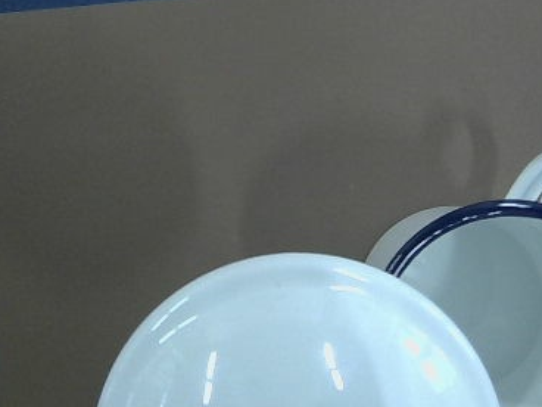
(1) What is the distance between the spot at x=90, y=174 and the spot at x=9, y=263, measured point to point? [cm] Use a full sentence.
Solution: The Euclidean distance from the spot at x=90, y=174 to the spot at x=9, y=263 measures 6.5cm.
(2) please estimate depth for the spot at x=180, y=139
[cm] Use a full sentence.
Solution: Judging by eye, the spot at x=180, y=139 is 36.4cm from the camera.
(3) How much distance lies between the spot at x=12, y=286 and the spot at x=246, y=59, point to point? [cm] Use a full sentence.
Solution: Going straight from the spot at x=12, y=286 to the spot at x=246, y=59 covers 17.5cm.
(4) If I drew a straight line from the spot at x=374, y=157 to the spot at x=205, y=223, how long would it be? [cm] Use a full sentence.
Solution: From the spot at x=374, y=157 to the spot at x=205, y=223 it is 9.6cm.
(5) Find the depth of the spot at x=90, y=174. [cm] Use a full sentence.
Solution: The estimated depth of the spot at x=90, y=174 from the camera is 36.6cm.
